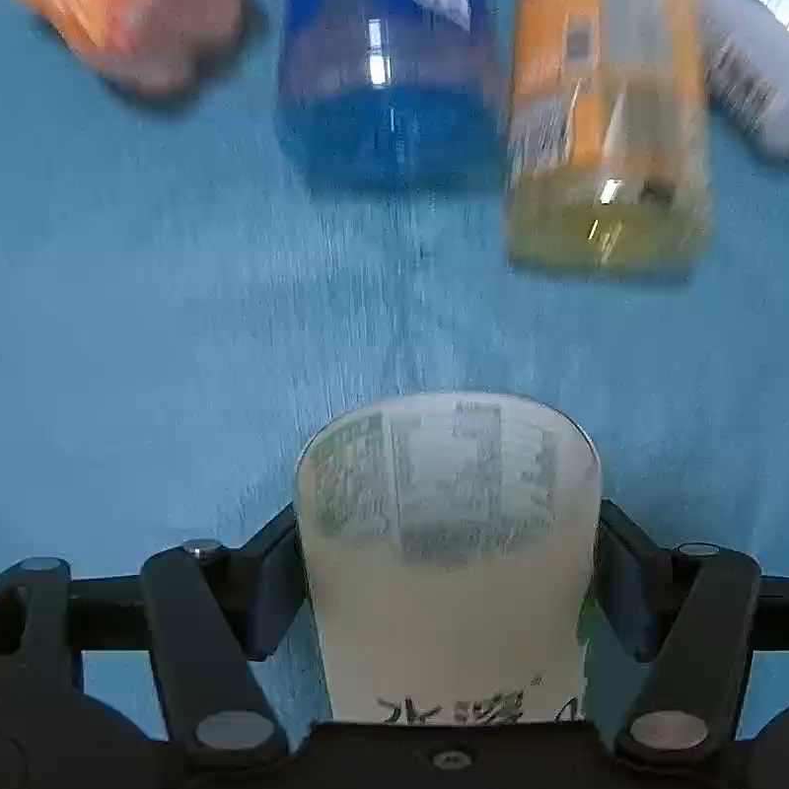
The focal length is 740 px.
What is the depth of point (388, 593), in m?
0.117
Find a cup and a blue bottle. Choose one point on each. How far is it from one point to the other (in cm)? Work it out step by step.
Cup: pixel (448, 515), depth ≈ 11.8 cm
Blue bottle: pixel (394, 97), depth ≈ 18.1 cm
Difference across the image ≈ 9.3 cm
Depth difference = 18.1 − 11.8 = 6.3 cm
Straight-line distance = √(difference across the image² + depth difference²) = √(9.3² + 6.3²) = 11.2 cm
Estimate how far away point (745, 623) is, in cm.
7.8
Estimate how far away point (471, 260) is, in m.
0.232
